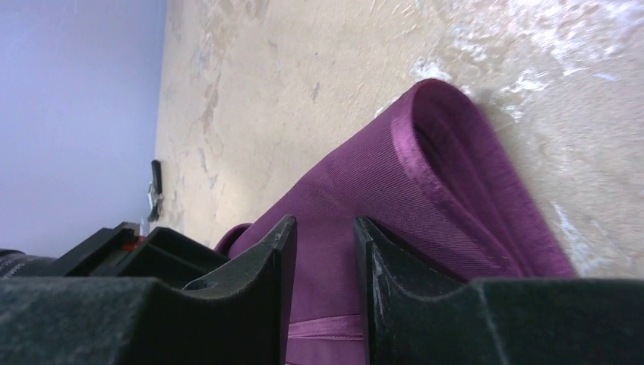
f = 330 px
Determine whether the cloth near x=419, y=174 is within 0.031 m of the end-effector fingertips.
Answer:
Nope
